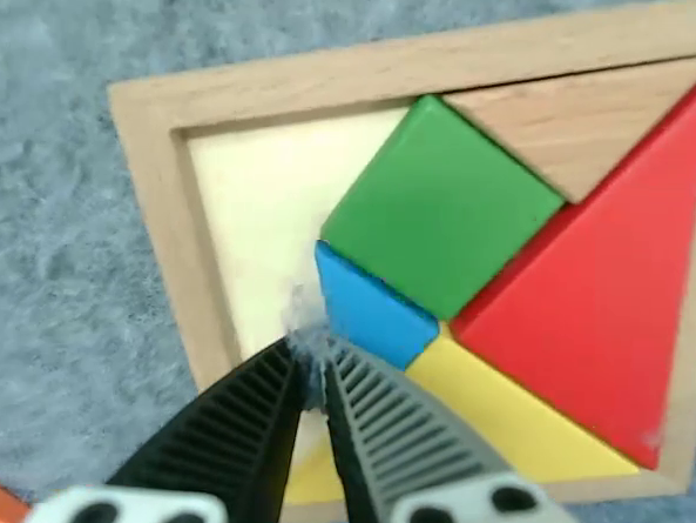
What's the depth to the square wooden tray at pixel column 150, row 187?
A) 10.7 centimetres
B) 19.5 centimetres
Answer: A
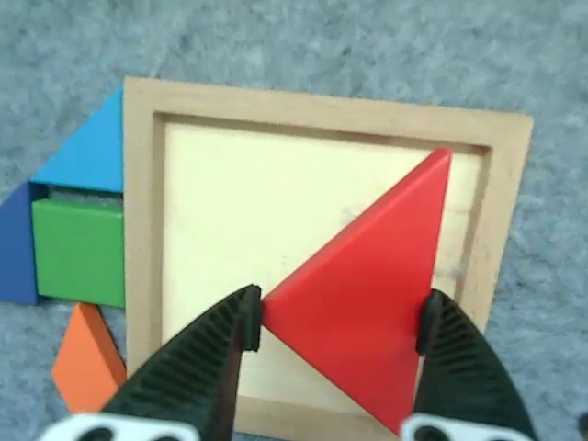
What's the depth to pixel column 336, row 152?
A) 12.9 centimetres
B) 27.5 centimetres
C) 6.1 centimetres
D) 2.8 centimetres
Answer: A
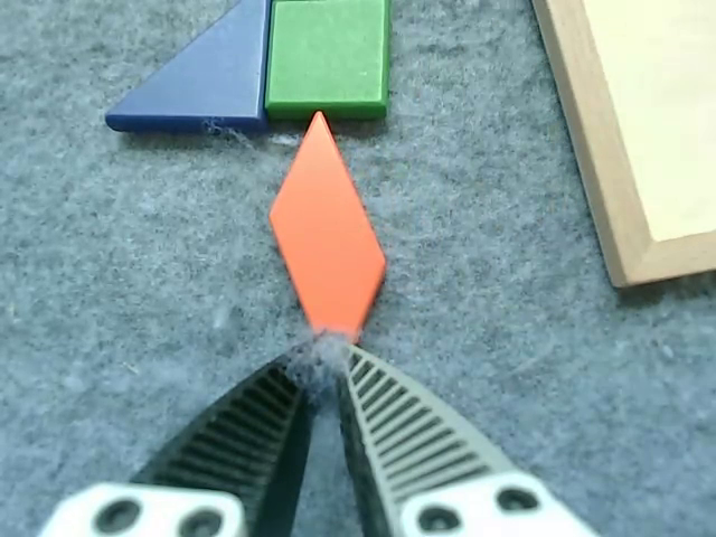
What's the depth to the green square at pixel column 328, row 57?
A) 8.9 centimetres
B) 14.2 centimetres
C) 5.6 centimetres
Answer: B
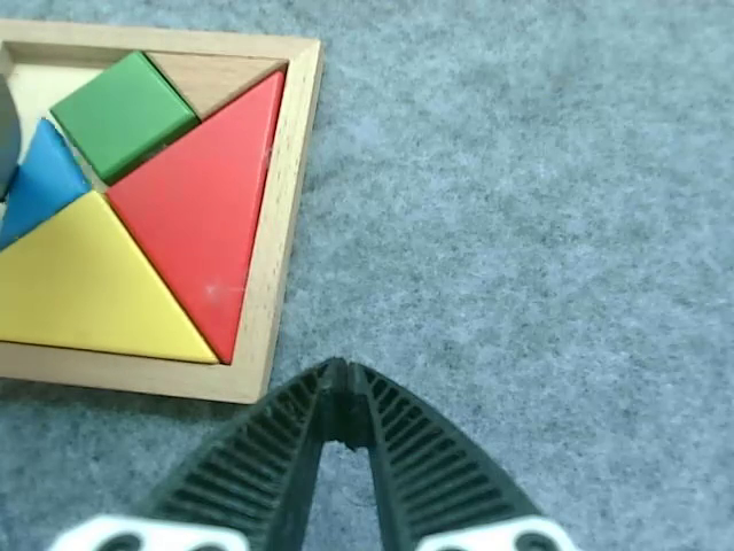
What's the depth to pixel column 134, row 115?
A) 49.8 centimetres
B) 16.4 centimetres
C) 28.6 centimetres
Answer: B
